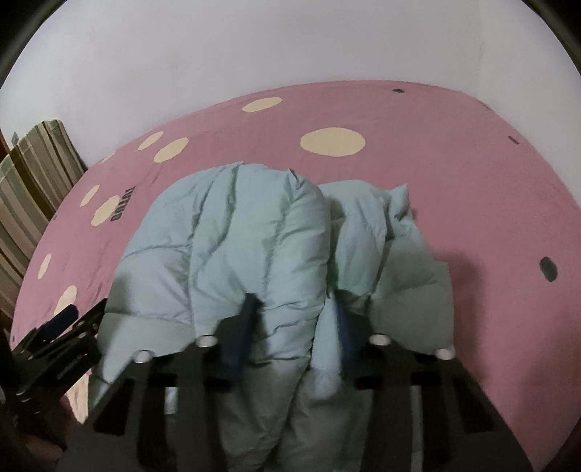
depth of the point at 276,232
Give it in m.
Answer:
0.119m.
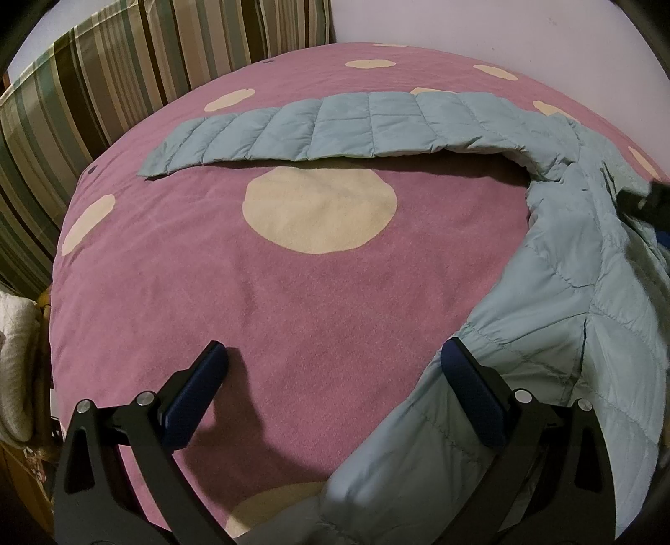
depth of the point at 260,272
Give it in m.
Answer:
0.133m.
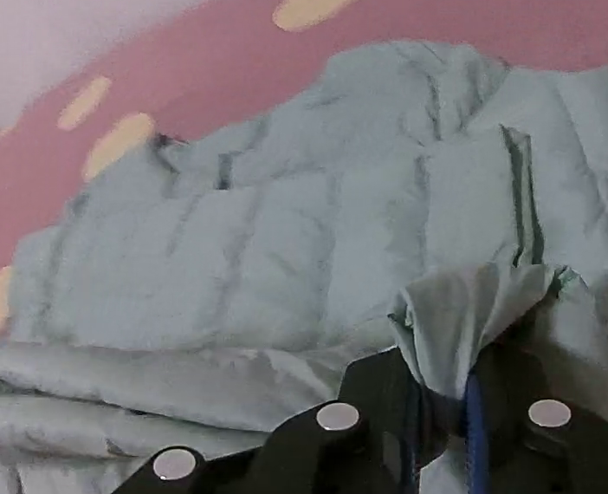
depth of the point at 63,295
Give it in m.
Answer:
0.405m.
